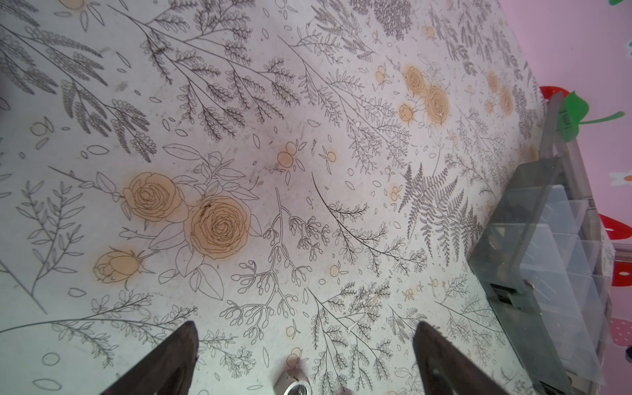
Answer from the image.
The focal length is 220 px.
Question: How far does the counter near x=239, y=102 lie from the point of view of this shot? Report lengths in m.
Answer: 0.156

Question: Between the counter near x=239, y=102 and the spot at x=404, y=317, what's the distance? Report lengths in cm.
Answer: 23.5

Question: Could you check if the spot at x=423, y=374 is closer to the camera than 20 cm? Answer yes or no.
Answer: Yes

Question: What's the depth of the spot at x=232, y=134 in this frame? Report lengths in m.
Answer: 0.153

